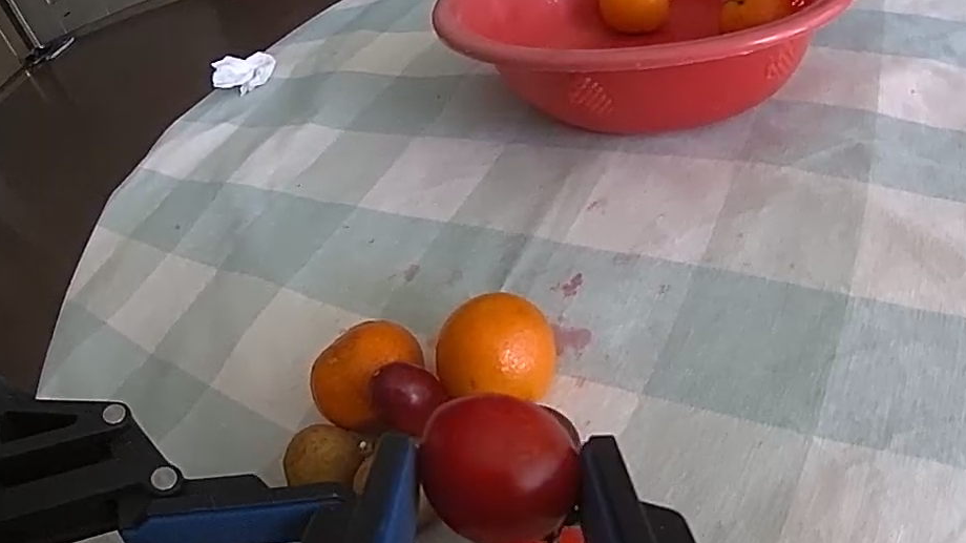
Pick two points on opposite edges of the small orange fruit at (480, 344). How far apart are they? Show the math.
Actual size ≈ 3.4 cm
Opposite edges: (436, 343), (555, 348)
Apparent size = √((555 − 436)² + (348 − 343)²) = 119 px
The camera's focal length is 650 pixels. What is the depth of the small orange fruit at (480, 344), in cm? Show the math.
Distance from the camera = focal length × actual size / apparent size = 650 × 3.4 / 119 = 18.6 cm
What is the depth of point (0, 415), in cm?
14.3
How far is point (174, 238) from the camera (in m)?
0.333
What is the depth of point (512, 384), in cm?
17.8
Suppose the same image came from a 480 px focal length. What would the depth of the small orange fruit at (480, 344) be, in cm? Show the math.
Distance from the camera = focal length × actual size / apparent size = 480 × 3.4 / 119 = 13.7 cm
